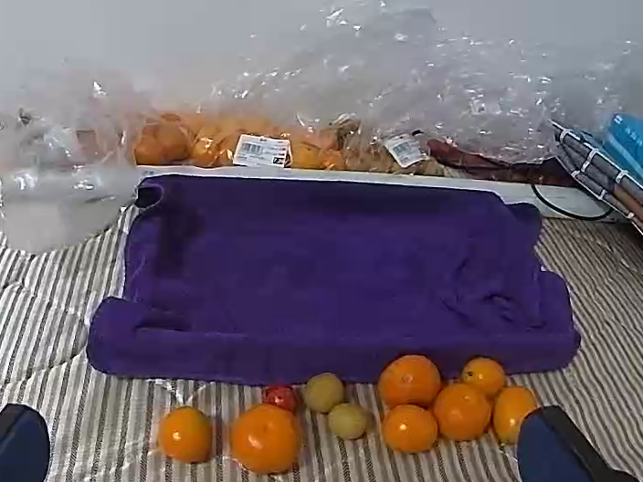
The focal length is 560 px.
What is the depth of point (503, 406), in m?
0.35
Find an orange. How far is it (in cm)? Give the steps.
Position in the image: (413, 380)
Opposite edges: (378, 380), (440, 380)
Span in pixels = 440 - 378 = 62 px
Physical span ~ 4.1 cm
Distance = focal length * physical span / span in pixels = 560 * 4.1 / 62 = 37.0 cm
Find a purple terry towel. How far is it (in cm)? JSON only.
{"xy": [250, 280], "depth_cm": 45.8}
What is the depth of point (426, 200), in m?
0.54
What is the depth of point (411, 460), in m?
0.34
